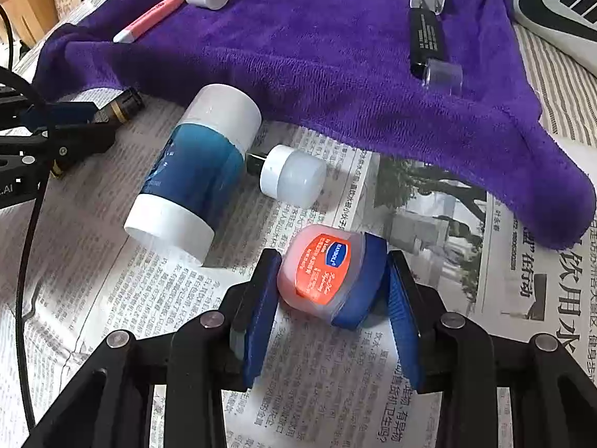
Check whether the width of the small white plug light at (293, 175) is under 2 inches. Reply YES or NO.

YES

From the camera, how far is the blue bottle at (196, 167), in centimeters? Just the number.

11.8

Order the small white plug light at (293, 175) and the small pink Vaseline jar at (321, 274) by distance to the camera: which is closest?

small pink Vaseline jar

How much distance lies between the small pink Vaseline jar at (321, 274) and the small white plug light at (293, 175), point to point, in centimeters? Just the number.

4.2

